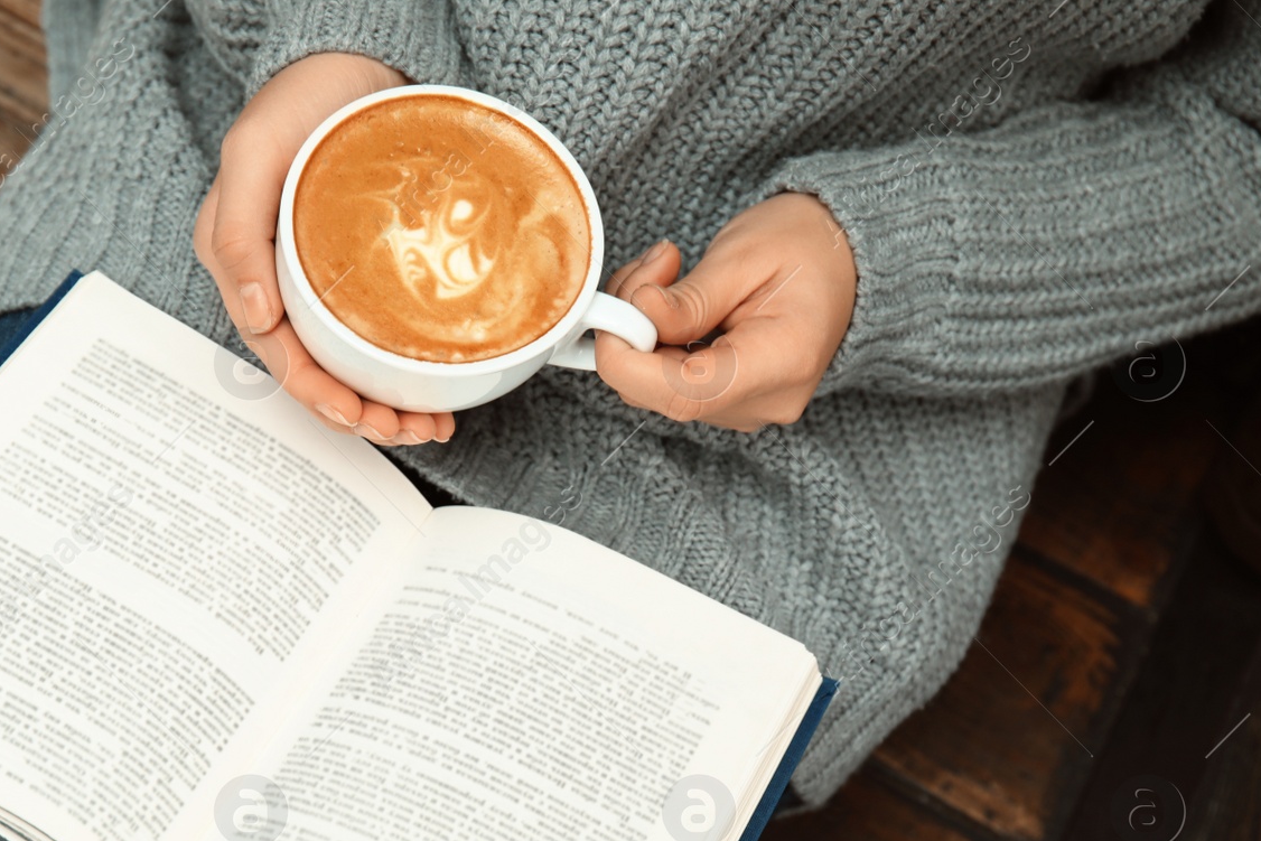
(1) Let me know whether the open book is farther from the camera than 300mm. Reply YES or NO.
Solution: YES.
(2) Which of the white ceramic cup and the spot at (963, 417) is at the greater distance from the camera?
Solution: The spot at (963, 417).
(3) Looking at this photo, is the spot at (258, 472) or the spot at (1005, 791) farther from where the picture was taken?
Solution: The spot at (1005, 791).
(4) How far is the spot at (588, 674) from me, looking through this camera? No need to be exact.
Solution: Approx. 452mm.
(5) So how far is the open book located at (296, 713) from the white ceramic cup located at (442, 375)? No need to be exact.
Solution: Approx. 119mm.
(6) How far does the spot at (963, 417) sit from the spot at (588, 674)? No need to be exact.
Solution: Approx. 174mm.
